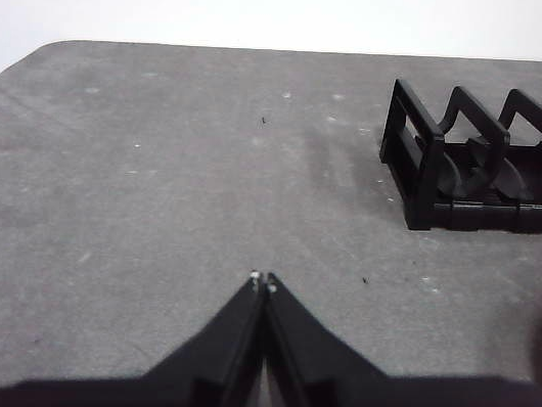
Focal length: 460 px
- Is the spot at (160, 250) more in the foreground than the spot at (400, 216)? Write 1 for yes and 0 for no.
= 1
- How far away does the spot at (304, 84) sit from the point where this was shot? In inches, please. Number only.
= 24
- Distance of the spot at (371, 247) from camera < 30 inches? Write 1 for yes and 0 for no.
= 1
- For this image, determine the depth of the spot at (351, 90). In inches, please. Number only.
= 24
- Does the spot at (137, 54) sit beyond the 37 inches mark from the camera? Write 1 for yes and 0 for no.
= 0
- What is the distance between the camera and the spot at (202, 221)? In inches, please. Number only.
= 14
- Tell me how far it is between the spot at (160, 250) and the spot at (400, 216). In inches, please. Number only.
= 7
- For the log: distance between the spot at (351, 90) and the spot at (137, 54)? In inches, please. Number only.
= 13
